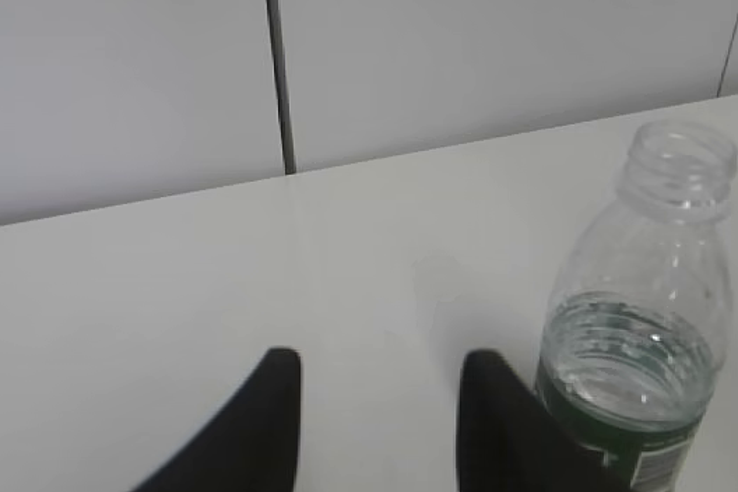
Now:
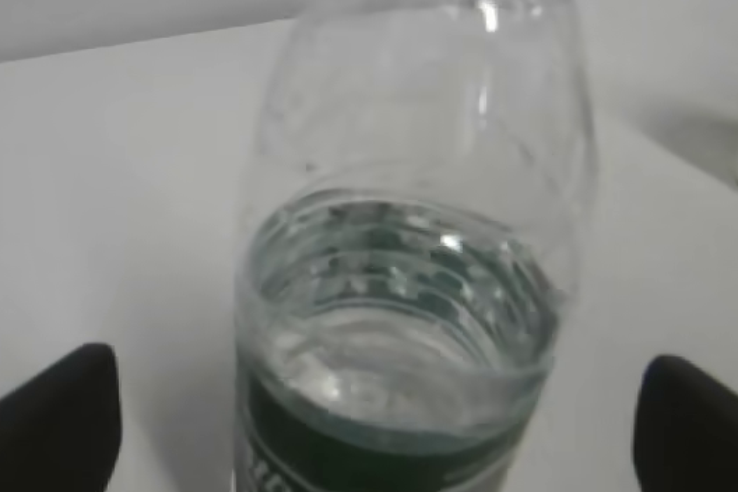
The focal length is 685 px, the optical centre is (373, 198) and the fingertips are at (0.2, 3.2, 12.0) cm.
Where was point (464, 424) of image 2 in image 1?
[659, 420]
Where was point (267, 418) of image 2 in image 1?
[554, 400]
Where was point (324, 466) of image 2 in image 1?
[584, 429]
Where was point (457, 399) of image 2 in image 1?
[656, 408]
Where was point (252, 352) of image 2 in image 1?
[548, 367]
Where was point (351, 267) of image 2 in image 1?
[599, 336]
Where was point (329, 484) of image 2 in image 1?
[585, 438]
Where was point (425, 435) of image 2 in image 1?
[637, 422]
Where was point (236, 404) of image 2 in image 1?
[535, 385]
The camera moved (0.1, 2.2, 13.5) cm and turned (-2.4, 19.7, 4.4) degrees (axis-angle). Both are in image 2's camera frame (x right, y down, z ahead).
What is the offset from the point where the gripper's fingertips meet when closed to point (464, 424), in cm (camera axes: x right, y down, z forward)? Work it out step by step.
In image 1: (659, 420)
Lens distortion: small
Corrected for the turn = (659, 420) rotated by (2.4, -19.7, -4.4) degrees = (420, 361)
Disparity in y = 361 - 424 = -63 px
Pixels from centre = 361 - 198 = 163 px
Depth = (focal length · move down - pixels from centre · move ahead) / disparity = (685 · 2.2 - 163 · 13.5) / (-63) = (1507 - 2200.5) / (-63) = -693.5 / (-63) = 11.0 cm
Right of the camera = (x - centre x) · depth / focal length = (464 - 373) · 11.0 / 685 = 1.5 cm
Down from the camera = (y - centre y) · depth / focal length = (424 - 198) · 11.0 / 685 = 3.6 cm
Offset = (right, down, depth) - fingertips = (1.5, 3.6, 11.0) - (0.2, 3.2, 12.0) = (1.3, 0.4, -1.0) cm
Would the fingertips close on that exact spot? yes
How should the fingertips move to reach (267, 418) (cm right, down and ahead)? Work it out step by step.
In image 1: (554, 400)
Lens distortion: small
Corrected for the turn = (554, 400) rotated by (2.4, -19.7, -4.4) degrees = (327, 358)
Disparity in x = 327 - 267 = 60 px
Pixels from centre = 327 - 373 = -46 px
Depth = (focal length · move right - pixels from centre · move ahead) / disparity = (685 · 0.1 - (-46) · 13.5) / 60 = (68.5 - (-621)) / 60 = 689.5 / 60 = 11.5 cm
Right of the camera = (x - centre x) · depth / focal length = (267 - 373) · 11.5 / 685 = -1.8 cm
Down from the camera = (y - centre y) · depth / focal length = (418 - 198) · 11.5 / 685 = 3.7 cm
Offset = (right, down, depth) - fingertips = (-1.8, 3.7, 11.5) - (0.2, 3.2, 12.0) = (-2.0, 0.5, -0.5) cm
Would the fingertips close on that exact spot? yes
